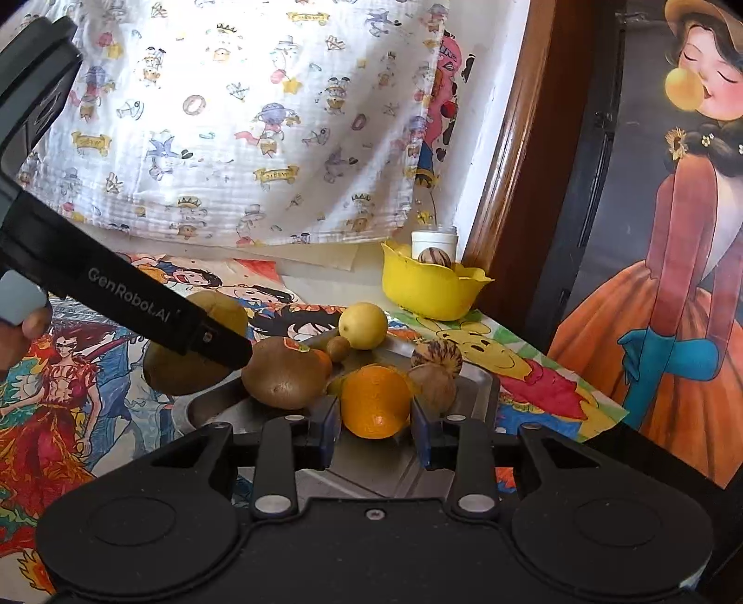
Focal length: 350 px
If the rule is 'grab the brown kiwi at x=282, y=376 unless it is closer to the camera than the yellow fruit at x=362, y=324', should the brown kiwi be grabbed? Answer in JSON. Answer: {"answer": "no"}
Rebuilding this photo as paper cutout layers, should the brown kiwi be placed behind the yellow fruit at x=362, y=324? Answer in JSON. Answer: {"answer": "no"}
